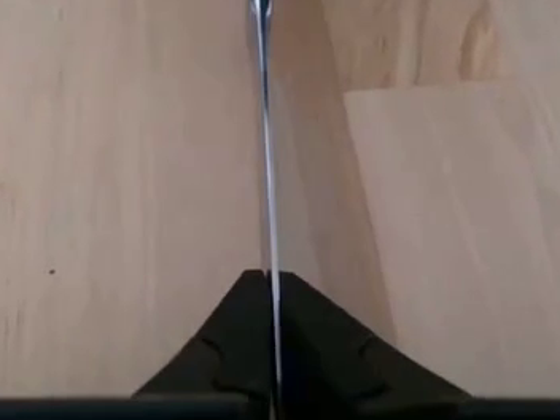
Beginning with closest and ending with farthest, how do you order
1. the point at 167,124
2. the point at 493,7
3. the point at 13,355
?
the point at 13,355 < the point at 167,124 < the point at 493,7

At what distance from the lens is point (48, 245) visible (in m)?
0.106

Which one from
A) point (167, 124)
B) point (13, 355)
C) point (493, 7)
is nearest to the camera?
point (13, 355)

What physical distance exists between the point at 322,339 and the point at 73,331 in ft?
0.176

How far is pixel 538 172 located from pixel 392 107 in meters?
0.036

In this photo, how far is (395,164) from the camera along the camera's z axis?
11.9cm

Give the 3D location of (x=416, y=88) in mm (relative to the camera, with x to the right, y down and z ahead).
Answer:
(32, -29, 128)

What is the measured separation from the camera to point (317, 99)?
125mm

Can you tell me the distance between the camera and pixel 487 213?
4.64 inches

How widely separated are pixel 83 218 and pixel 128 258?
0.014m

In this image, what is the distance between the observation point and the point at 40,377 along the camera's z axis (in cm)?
9.5

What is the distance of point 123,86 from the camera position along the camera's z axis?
0.123 metres

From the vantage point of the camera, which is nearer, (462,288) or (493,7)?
(462,288)

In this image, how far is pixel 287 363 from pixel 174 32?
88 millimetres

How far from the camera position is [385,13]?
0.137 m

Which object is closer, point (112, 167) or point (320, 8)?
point (112, 167)

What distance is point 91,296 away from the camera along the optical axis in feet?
0.336

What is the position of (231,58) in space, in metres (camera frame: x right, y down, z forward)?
(-0.012, -0.038, 0.128)

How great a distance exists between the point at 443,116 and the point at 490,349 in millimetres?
53

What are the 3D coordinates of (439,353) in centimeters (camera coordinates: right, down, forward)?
(3.1, 2.8, 10.4)

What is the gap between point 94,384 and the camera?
0.095 metres

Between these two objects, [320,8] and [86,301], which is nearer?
[86,301]

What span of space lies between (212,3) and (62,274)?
0.258 feet
